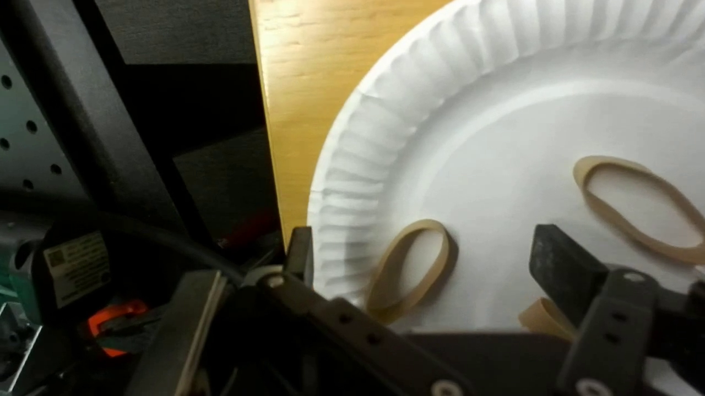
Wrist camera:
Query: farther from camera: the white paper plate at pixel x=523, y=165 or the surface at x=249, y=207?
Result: Looks like the surface at x=249, y=207.
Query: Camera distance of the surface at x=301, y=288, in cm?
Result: Depth: 11.2cm.
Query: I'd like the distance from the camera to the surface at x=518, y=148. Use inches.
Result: I'd say 6.4in.
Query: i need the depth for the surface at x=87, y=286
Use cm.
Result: 20.4cm from the camera.
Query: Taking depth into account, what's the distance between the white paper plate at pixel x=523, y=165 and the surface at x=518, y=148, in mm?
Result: Close to 7mm.
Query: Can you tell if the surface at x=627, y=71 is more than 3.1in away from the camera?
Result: Yep.
